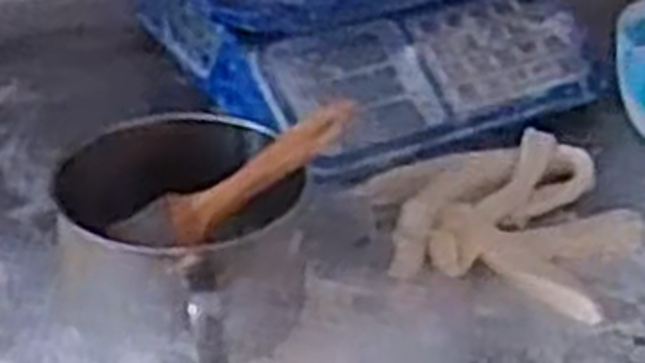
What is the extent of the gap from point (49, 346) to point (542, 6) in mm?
458

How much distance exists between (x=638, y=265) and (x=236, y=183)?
25.7 centimetres

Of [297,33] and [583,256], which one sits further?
[297,33]

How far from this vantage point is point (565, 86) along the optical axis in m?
0.945

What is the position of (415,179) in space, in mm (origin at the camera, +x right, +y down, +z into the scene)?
(61, -1, 869)

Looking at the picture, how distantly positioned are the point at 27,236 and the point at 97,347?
0.417ft

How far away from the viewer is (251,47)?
0.923m

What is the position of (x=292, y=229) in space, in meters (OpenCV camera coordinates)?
(-0.016, 0.026, 0.714)

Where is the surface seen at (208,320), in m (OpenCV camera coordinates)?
(-0.058, 0.070, 0.667)

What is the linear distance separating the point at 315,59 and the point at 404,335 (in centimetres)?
23.8

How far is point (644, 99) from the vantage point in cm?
91.1

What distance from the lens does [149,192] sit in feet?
2.586

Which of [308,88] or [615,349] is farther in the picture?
[308,88]

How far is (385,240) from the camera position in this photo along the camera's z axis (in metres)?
0.838

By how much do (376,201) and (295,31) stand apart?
145mm

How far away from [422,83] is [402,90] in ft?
0.055

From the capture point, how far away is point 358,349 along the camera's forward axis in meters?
0.749

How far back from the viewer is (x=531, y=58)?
0.957m

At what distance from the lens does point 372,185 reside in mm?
868

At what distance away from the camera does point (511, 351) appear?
2.454 ft

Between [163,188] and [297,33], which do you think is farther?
[297,33]
